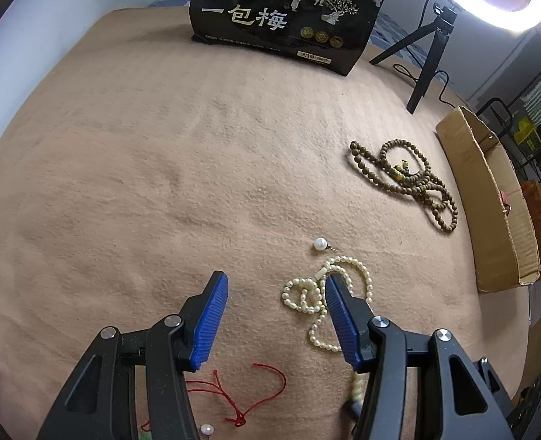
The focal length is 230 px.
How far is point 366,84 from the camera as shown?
268 millimetres

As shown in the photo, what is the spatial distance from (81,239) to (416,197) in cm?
29.8

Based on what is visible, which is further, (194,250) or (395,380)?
(194,250)

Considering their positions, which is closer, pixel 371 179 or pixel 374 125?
pixel 371 179

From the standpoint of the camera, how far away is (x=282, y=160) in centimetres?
17.8

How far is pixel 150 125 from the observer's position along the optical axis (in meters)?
0.17

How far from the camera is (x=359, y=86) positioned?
25.8cm

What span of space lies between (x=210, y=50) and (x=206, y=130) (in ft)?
0.51

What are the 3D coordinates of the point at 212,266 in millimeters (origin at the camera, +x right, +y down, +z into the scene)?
(-37, 29, 138)

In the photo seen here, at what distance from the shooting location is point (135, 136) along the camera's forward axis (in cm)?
15.9

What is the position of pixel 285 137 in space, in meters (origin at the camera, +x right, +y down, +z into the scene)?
(0.013, -0.072, 0.189)

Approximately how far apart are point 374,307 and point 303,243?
74 mm

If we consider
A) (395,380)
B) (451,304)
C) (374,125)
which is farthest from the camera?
(374,125)

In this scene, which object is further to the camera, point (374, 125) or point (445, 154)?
point (445, 154)

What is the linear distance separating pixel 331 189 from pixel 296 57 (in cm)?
20.7

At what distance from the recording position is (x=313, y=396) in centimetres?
11.8

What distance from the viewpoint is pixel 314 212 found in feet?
0.55

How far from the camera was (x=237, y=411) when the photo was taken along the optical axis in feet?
0.32

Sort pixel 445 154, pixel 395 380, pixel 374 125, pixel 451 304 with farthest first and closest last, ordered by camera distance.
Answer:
pixel 445 154 → pixel 374 125 → pixel 451 304 → pixel 395 380

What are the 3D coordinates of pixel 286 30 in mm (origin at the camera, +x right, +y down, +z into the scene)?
(19, -241, 214)

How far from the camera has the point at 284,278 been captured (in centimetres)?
14.5

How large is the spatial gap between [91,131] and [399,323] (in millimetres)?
318

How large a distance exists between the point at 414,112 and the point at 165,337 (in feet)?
1.32
